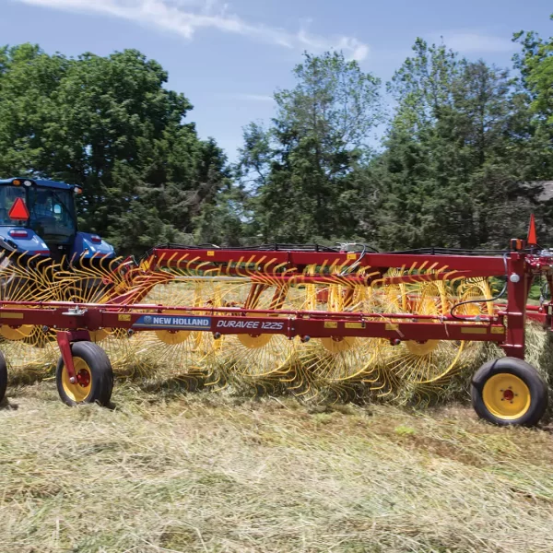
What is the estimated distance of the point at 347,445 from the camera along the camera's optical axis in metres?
3.89

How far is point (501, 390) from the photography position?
4398 millimetres

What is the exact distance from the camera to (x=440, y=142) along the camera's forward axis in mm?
14977

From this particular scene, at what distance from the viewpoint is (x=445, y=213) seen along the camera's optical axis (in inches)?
563

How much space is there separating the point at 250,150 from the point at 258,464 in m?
13.7

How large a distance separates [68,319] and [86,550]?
2672 mm

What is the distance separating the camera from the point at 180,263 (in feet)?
18.4

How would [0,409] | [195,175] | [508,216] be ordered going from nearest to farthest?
[0,409]
[508,216]
[195,175]

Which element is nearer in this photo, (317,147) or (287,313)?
(287,313)

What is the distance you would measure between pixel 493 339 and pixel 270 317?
160cm

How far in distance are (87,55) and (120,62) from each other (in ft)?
7.72

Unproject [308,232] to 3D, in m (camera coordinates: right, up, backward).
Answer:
(0.78, 1.07, -15.84)

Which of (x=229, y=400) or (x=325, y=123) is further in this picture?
(x=325, y=123)

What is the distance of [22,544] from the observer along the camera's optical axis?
8.54ft

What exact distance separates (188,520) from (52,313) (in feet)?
8.99

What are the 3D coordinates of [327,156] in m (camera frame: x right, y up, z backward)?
(1.29, 3.04, -16.36)

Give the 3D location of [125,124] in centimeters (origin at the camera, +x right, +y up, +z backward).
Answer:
(-470, 472, -2016)

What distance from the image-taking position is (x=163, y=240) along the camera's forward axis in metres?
16.7

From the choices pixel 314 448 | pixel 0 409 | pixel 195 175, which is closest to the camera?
pixel 314 448

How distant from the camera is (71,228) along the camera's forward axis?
8.41 meters

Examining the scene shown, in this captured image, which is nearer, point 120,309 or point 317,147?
point 120,309

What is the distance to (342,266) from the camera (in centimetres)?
533

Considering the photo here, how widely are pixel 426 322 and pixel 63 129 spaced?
17923 millimetres
